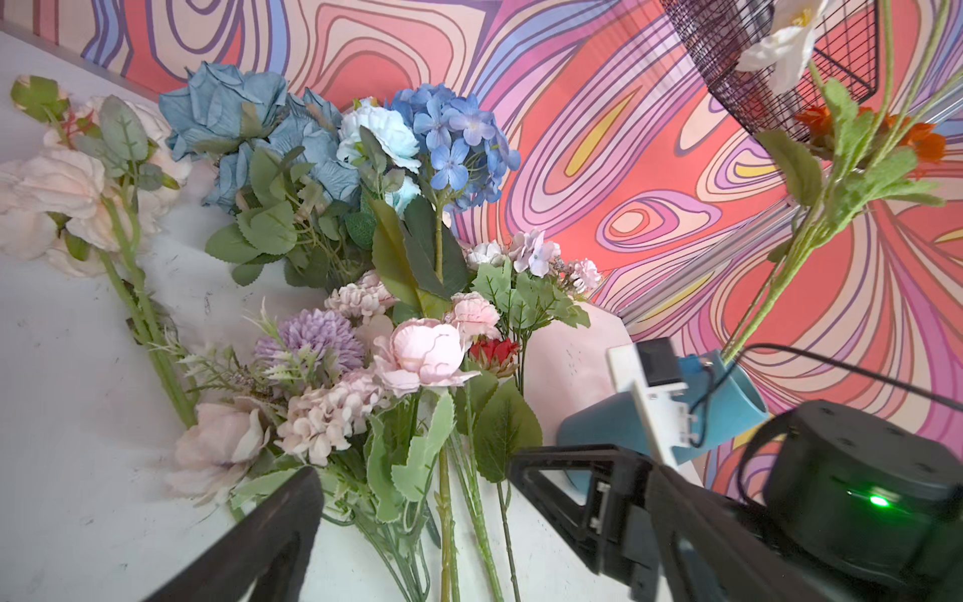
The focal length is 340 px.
Estimate the straight-line distance from the gripper tips to the blue vase @ <607, 423>. (in mm) 337 mm in a straight line.
tool tip to the green stem @ <503, 508>, distance please
(in mm) 271 mm away.
How far is the green leaf @ <506, 427> displaced sideways from the gripper fingers? (in mm) My estimate is 25 mm to the right.
Along the direction of approach, how far does the green leaf @ <506, 427> lie ahead of the tips? (in mm) The green leaf @ <506, 427>: 183 mm.
